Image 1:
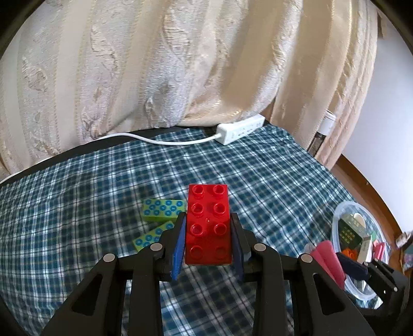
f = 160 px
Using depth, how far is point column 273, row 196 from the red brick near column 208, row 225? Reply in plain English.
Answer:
approx 0.203 metres
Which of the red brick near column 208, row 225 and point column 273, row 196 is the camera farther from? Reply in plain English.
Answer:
Point column 273, row 196 is more distant.
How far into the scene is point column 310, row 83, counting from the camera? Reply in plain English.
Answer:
It's about 0.387 metres away.
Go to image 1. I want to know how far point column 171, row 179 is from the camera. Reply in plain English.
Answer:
Roughly 0.271 metres.
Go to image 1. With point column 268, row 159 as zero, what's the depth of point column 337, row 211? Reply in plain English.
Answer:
I'd say -0.132 metres.
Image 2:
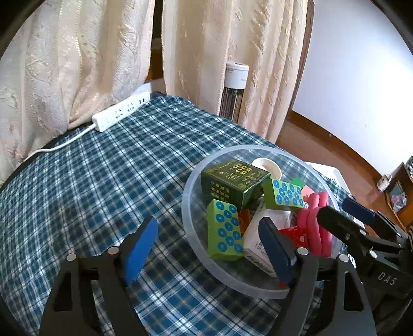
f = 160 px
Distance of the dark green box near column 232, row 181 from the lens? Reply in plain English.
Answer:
0.175 metres from the camera.
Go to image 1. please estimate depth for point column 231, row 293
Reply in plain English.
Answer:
0.153 metres from the camera.
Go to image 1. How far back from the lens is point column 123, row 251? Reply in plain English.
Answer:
Close to 0.171 metres.
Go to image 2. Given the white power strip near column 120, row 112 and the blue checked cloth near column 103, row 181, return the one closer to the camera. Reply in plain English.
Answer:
That would be the blue checked cloth.
